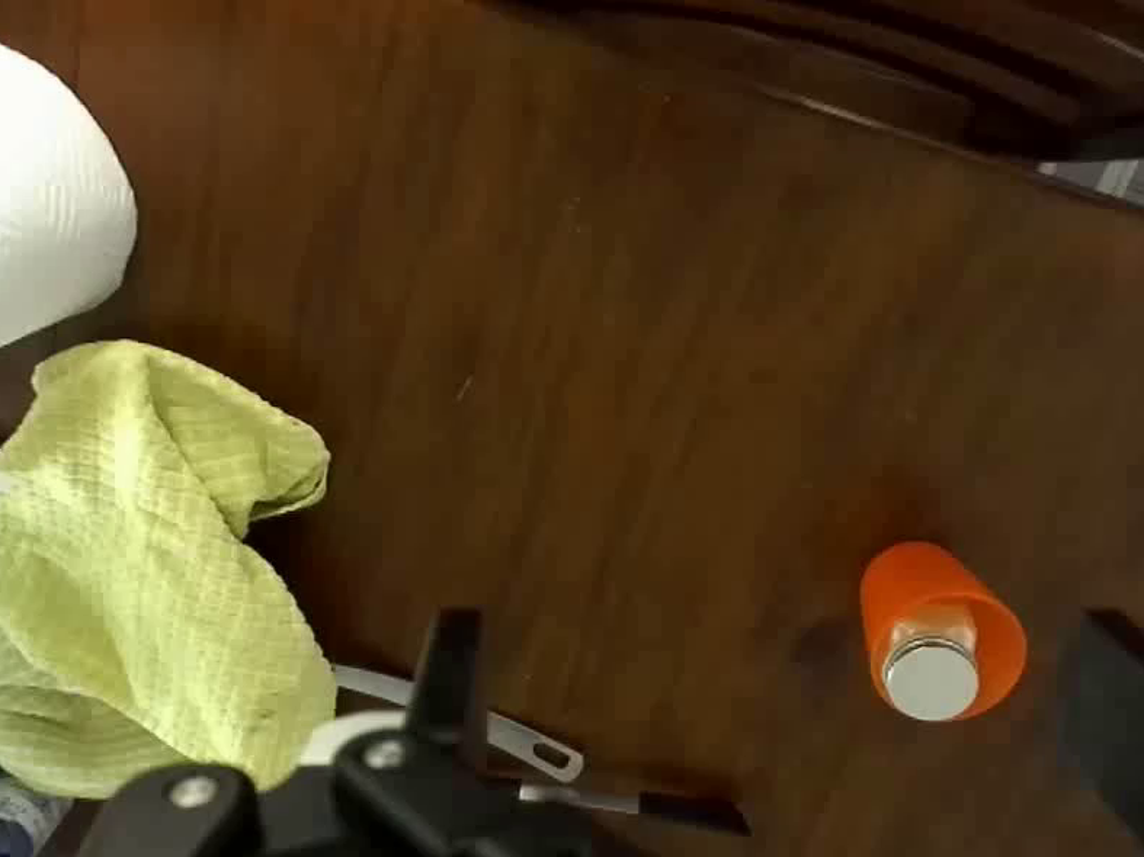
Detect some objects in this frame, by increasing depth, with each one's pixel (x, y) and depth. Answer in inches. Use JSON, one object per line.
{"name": "orange plastic cup", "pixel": [907, 580], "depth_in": 22.7}
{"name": "black-handled knife", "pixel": [721, 815], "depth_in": 27.6}

